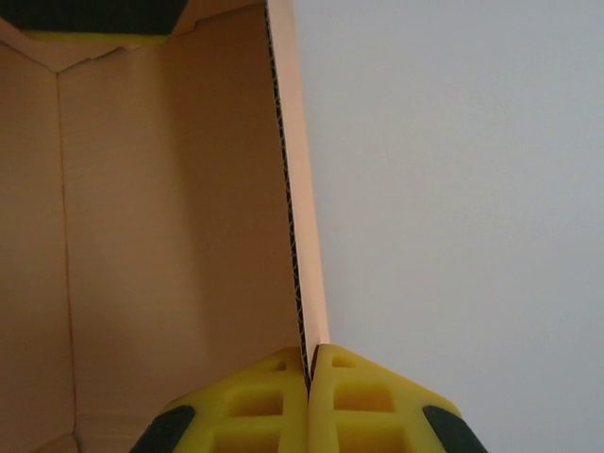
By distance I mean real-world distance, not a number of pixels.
[INFO] Euclidean distance the spot at pixel <460, 154> to the spot at pixel <375, 149>: 3.5 in
[INFO] measured distance the spot at pixel <397, 306> to the spot at pixel <330, 70>: 10.8 in
[INFO] distance from the spot at pixel <494, 233> to the spot at pixel <445, 25>: 8.0 in
[INFO] the spot at pixel <448, 199> z-depth: 14.6 in
[INFO] the spot at pixel <397, 306> camera range: 16.1 in
[INFO] further back: the spot at pixel <375, 149> or the spot at pixel <494, 233>: the spot at pixel <375, 149>
